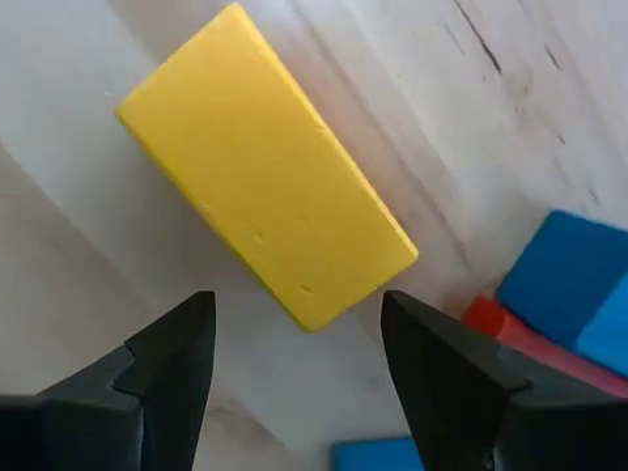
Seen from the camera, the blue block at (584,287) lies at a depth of 9.7 centimeters.
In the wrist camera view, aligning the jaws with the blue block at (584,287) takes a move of 6.5 centimeters right and 1.1 centimeters up.
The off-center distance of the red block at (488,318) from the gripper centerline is 5.1 centimeters right.
